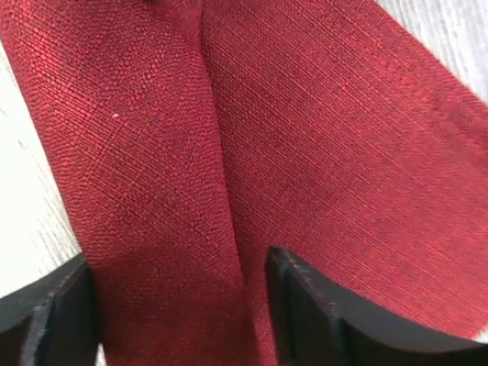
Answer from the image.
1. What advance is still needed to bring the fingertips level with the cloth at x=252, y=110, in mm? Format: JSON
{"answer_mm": 38}
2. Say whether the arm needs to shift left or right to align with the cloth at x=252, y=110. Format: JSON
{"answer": "right"}
